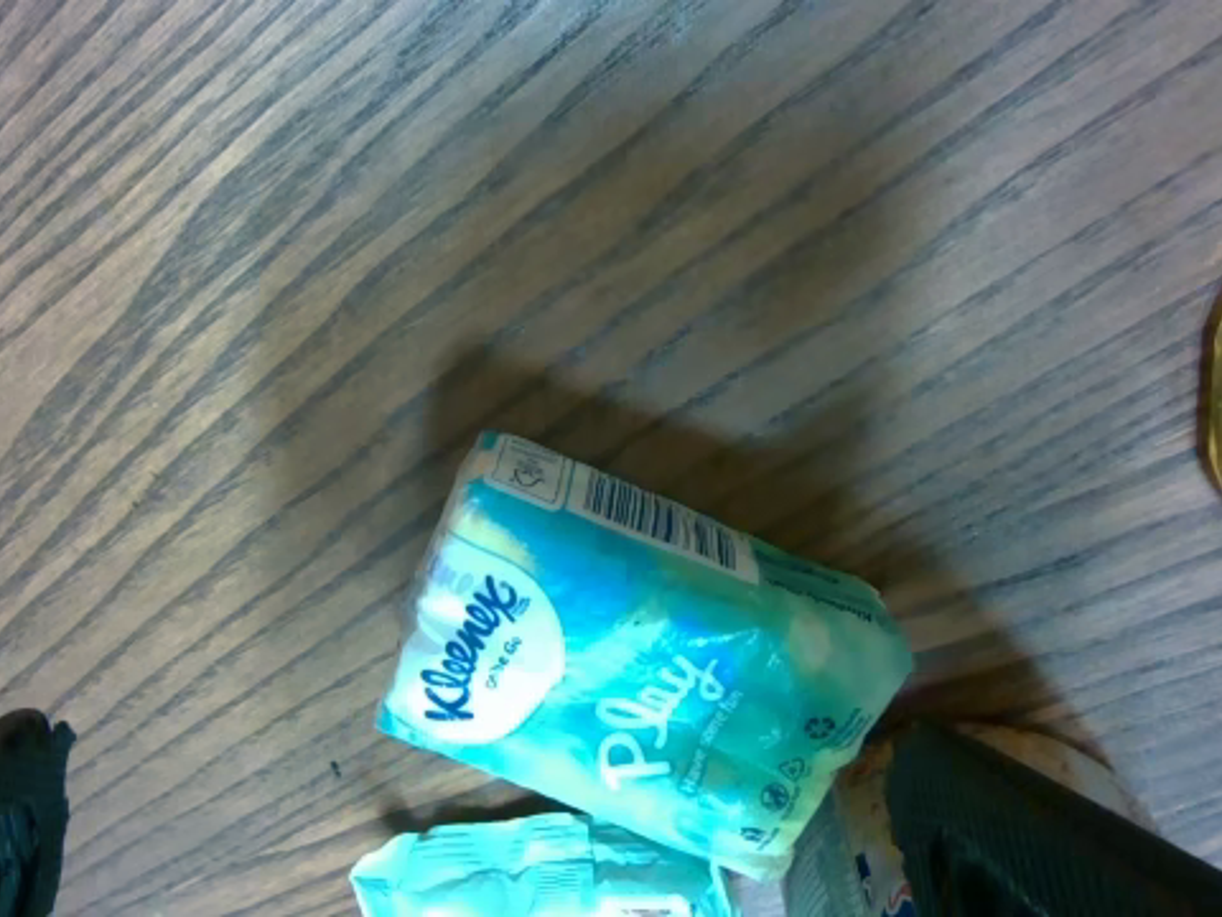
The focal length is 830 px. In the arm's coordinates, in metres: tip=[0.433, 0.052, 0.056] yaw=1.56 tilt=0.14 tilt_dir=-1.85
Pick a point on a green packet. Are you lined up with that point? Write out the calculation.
Green packet: pixel (558, 864)
Going straight down, the gripper lands at: (523, 617)
Offset right in the image ≈ 0.006 m
Offset up in the image ≈ -0.084 m
Image right, in the arm's axes = (cos(yaw), sin(yaw)) = (cos(1.56), sin(1.56)) = (0.011, 1.000)
Image up, in the arm's axes = (-sin(yaw), cos(yaw)) = (-1.000, 0.011)
Move = offset right × image right + offset up × image up = 0.006 × (0.011, 1.000) + (-0.084) × (-1.000, 0.011) = (0.084, 0.005) m
Goal = tip + move = (0.433, 0.052) + (0.084, 0.005) = (0.517, 0.057) m
Distance to move = √(0.084² + 0.005²) = 0.084 m
Lined up (within 0.02 m)? 0.084 ≥ 0.02, so no
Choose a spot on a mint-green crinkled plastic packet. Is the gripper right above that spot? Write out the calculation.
Mint-green crinkled plastic packet: pixel (647, 666)
Going straight down, the gripper lands at: (523, 617)
Offset right in the image ≈ 0.018 m
Offset up in the image ≈ -0.006 m
Image right, in the arm's axes = (cos(yaw), sin(yaw)) = (cos(1.56), sin(1.56)) = (0.011, 1.000)
Image up, in the arm's axes = (-sin(yaw), cos(yaw)) = (-1.000, 0.011)
Move = offset right × image right + offset up × image up = 0.018 × (0.011, 1.000) + (-0.006) × (-1.000, 0.011) = (0.006, 0.018) m
Goal = tip + move = (0.433, 0.052) + (0.006, 0.018) = (0.439, 0.070) m
Distance to move = √(0.006² + 0.018²) = 0.019 m
Lined up (within 0.02 m)? 0.019 < 0.02, so yes
